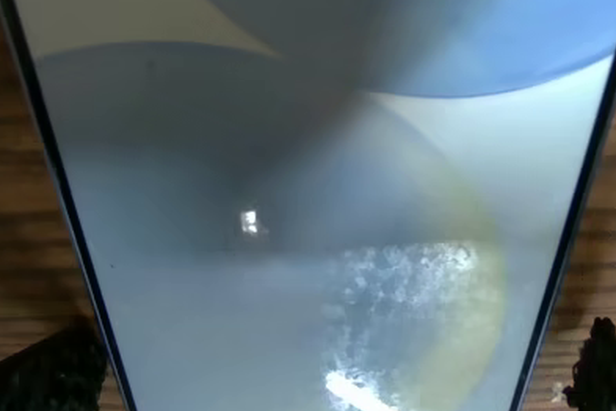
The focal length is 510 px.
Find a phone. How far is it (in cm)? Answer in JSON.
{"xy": [325, 66], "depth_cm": 6.6}
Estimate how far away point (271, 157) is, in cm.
7.3
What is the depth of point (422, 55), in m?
0.066
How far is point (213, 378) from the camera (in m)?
0.095
